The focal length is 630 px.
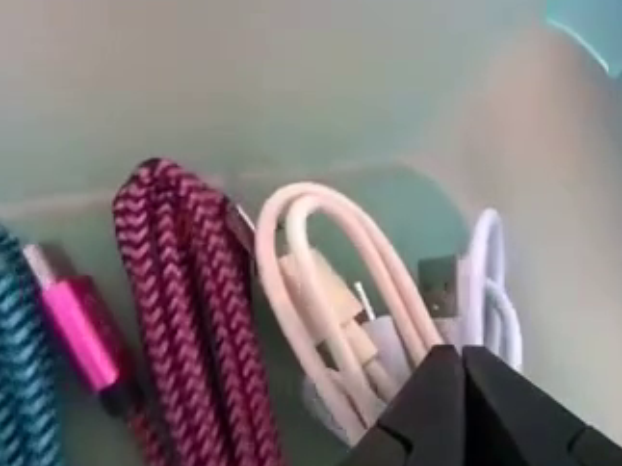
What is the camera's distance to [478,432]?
8.5 cm

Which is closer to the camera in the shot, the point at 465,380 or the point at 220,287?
the point at 465,380

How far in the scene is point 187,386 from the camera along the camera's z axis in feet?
0.350

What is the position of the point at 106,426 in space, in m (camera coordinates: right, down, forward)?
(-0.035, 0.033, 0.112)

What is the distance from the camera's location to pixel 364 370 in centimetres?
11.1

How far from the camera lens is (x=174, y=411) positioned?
0.348ft

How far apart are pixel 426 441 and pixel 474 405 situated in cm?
1.9

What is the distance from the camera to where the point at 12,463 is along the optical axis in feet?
0.305

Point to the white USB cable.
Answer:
(322, 285)

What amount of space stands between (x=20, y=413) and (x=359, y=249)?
6.2cm

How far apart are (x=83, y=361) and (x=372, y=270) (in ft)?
0.173

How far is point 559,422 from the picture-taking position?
7.1 cm

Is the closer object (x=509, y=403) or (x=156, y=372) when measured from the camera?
(x=509, y=403)

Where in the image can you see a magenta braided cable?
(191,318)

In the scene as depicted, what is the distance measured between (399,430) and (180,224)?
6.0 cm

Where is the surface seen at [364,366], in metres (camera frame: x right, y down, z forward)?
(0.010, 0.024, 0.112)

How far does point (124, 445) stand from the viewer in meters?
0.112

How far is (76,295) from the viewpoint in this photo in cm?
10.8
